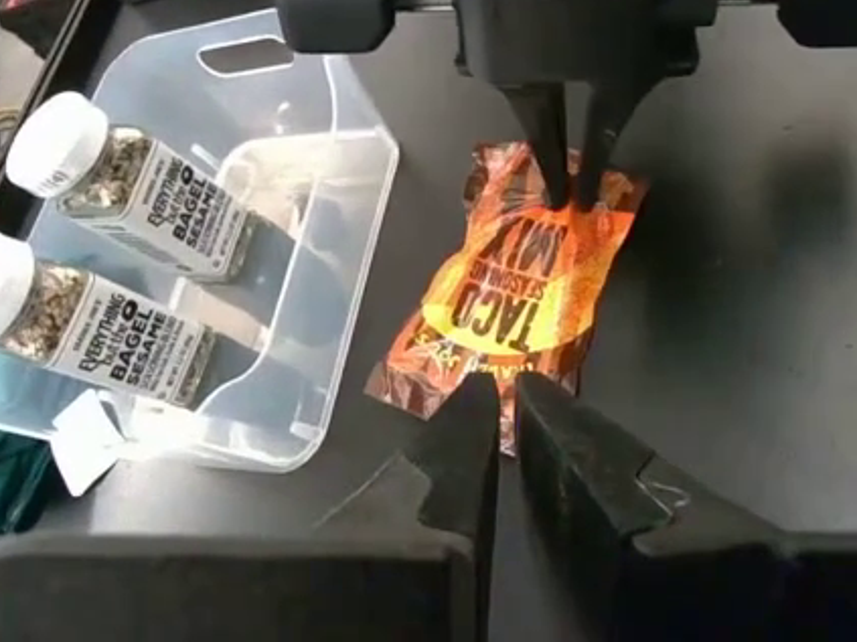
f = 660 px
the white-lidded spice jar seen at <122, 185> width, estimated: 2 in.
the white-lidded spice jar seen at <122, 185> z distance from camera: 11 in.
